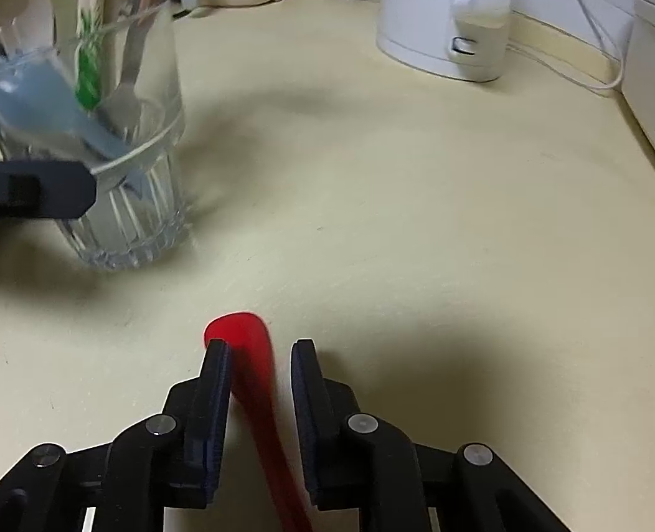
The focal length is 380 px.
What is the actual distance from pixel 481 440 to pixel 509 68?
0.405 m

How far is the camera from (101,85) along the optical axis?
10.0 cm

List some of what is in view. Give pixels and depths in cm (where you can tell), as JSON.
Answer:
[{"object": "red spoon", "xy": [256, 391], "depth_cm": 13.0}, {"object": "glass", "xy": [138, 217]}]

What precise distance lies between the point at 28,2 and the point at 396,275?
198 millimetres

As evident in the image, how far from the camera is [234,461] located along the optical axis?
0.384ft

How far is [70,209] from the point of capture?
0.097m

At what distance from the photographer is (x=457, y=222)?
199 mm

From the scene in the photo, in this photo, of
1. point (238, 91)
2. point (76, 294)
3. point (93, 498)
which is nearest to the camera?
point (93, 498)

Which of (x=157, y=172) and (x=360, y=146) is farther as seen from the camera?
(x=360, y=146)

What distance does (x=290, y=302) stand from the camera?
159 millimetres

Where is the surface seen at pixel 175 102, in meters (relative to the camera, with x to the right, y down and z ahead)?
(-0.058, -0.065, 0.134)

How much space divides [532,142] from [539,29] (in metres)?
0.323

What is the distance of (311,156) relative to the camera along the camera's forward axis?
224 mm

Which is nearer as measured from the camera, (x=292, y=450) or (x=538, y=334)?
(x=292, y=450)

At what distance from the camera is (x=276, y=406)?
131 millimetres

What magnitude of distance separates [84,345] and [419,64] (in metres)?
0.351

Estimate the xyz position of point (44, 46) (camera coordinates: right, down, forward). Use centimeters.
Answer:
(-11.0, -9.0, 10.4)

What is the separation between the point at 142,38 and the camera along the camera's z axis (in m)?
0.101
